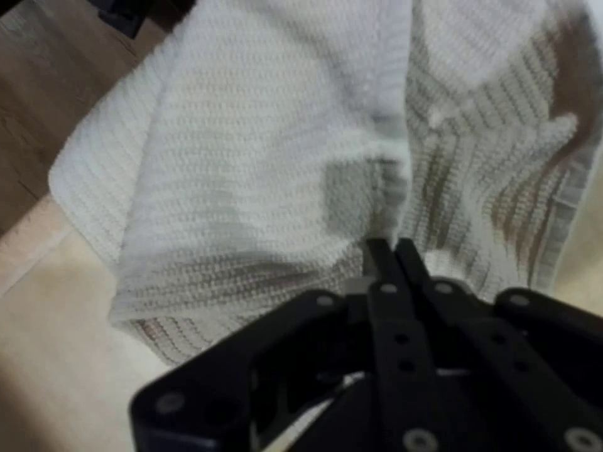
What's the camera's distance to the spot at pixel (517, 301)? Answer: 11.8 centimetres
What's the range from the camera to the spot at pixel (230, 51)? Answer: 17.4 centimetres
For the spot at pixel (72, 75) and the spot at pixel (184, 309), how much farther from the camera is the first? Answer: 83.4 centimetres
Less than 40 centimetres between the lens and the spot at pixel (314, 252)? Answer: yep
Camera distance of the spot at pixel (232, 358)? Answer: 9.8 centimetres
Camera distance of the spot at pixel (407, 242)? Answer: 16.1 centimetres
